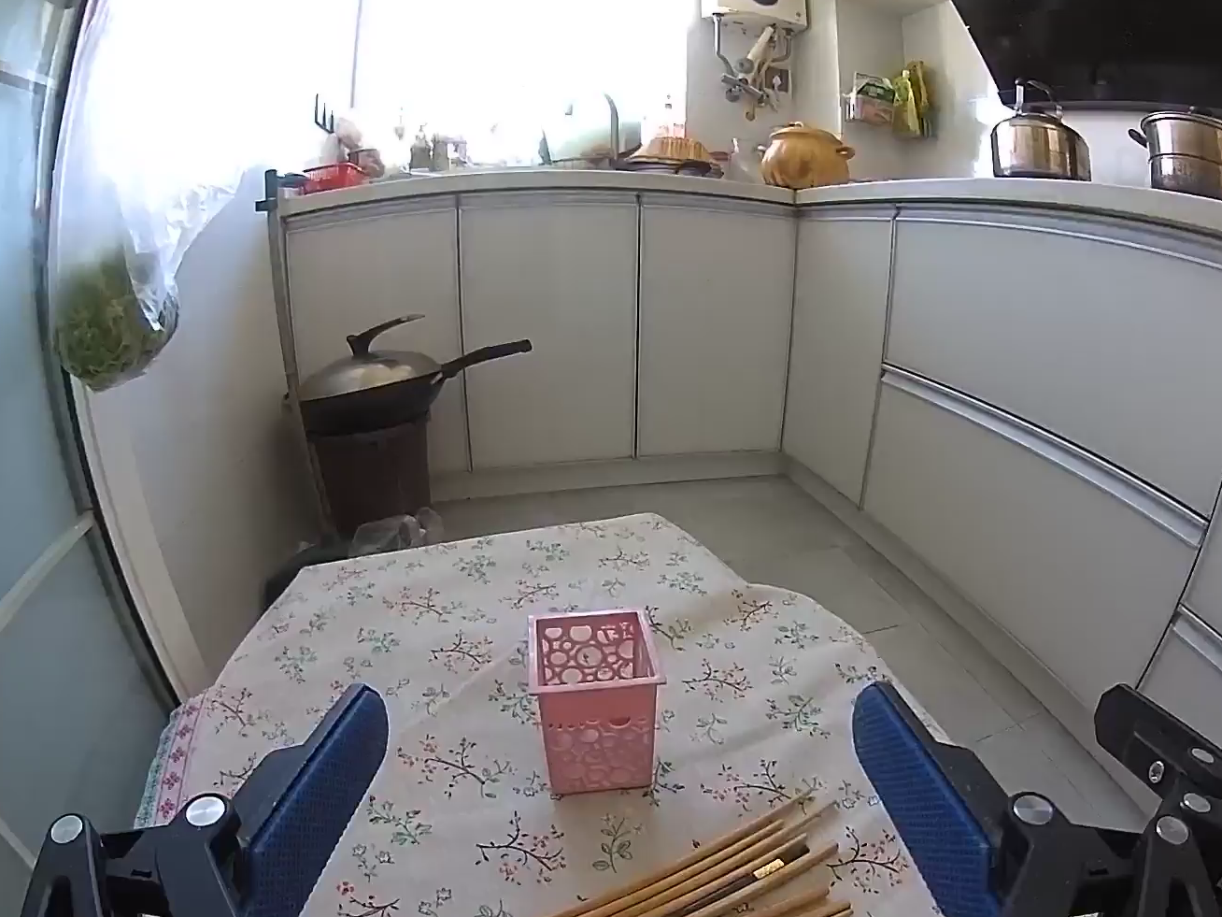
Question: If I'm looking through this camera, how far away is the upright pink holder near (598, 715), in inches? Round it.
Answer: 13 inches

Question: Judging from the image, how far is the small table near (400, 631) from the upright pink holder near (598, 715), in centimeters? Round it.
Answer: 26 centimeters

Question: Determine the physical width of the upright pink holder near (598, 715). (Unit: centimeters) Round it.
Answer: 7 centimeters

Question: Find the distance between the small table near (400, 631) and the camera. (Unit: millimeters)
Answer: 500 millimeters

